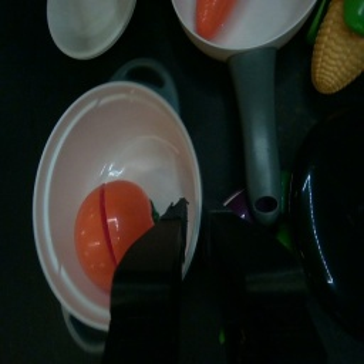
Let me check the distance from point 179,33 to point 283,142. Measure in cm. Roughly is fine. About 12 cm.
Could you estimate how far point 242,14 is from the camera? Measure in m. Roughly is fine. About 0.18 m.
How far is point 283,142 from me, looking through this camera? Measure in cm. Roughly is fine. About 17 cm.
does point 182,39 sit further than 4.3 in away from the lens Yep.
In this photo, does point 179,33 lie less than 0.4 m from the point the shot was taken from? Yep.
